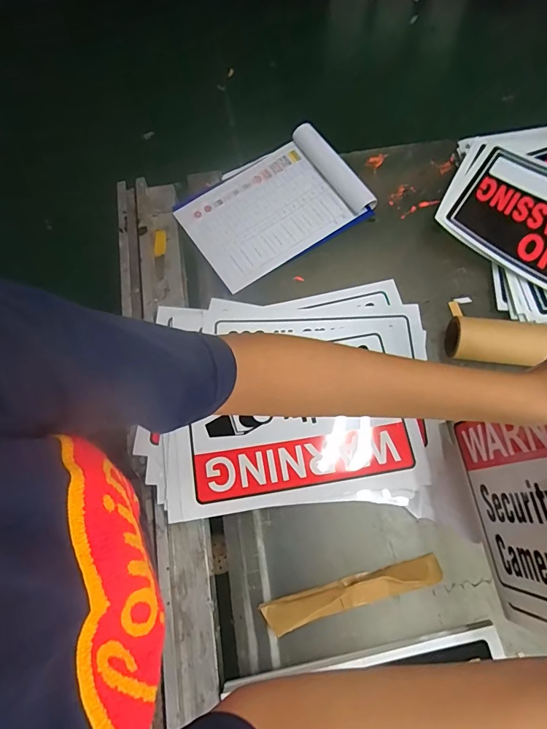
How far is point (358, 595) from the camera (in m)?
0.54
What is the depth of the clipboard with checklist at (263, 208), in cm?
75.8
